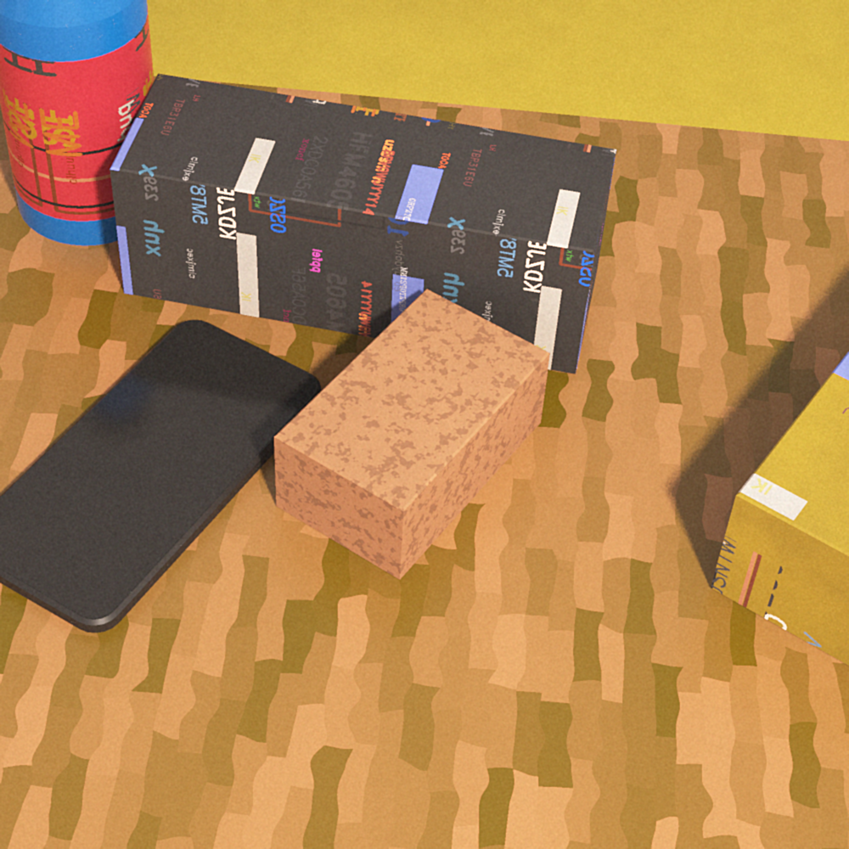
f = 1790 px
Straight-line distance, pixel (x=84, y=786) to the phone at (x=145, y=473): 13.8 centimeters.
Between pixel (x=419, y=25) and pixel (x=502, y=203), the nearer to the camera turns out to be pixel (x=502, y=203).
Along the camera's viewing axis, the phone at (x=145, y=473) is 71.5 centimeters out.
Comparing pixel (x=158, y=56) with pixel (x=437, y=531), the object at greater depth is pixel (x=158, y=56).
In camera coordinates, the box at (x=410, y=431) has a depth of 68.8 centimeters.
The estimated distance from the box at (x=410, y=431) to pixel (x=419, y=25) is 170.8 centimeters.
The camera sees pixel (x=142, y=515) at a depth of 70.1 centimeters.
